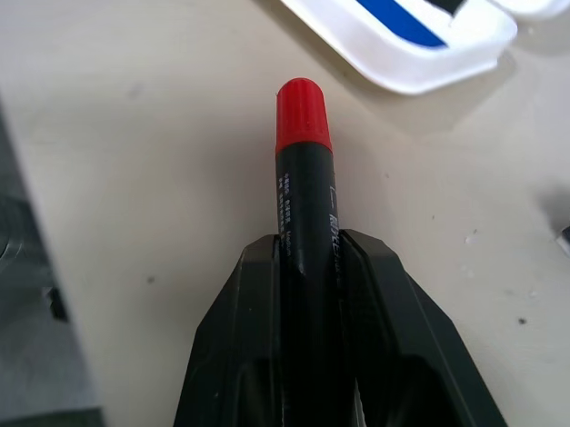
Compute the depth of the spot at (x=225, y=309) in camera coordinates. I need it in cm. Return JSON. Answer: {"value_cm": 6.5}
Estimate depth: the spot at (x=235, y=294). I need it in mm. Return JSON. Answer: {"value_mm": 67}
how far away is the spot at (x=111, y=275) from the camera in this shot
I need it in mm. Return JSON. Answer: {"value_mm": 103}
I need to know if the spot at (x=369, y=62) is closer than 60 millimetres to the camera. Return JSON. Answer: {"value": false}
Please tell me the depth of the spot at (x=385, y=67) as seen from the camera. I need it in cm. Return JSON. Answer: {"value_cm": 14.3}
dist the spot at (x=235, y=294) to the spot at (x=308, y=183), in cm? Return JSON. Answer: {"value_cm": 3.8}
